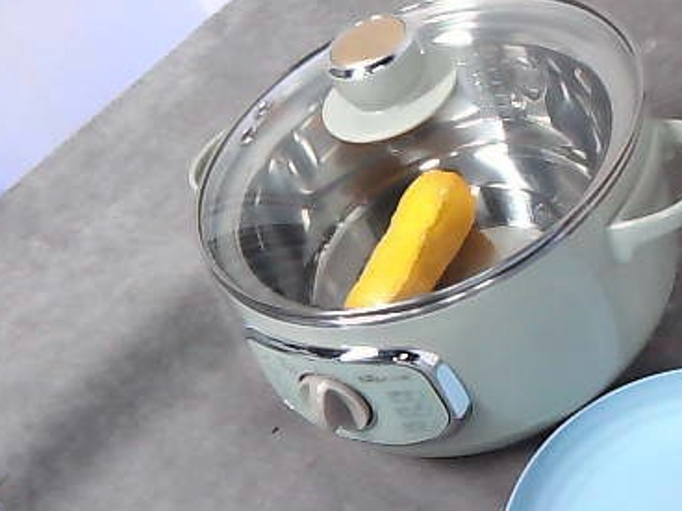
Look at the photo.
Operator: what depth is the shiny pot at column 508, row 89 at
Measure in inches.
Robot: 18.6
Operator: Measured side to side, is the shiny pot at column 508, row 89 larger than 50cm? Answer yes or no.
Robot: no
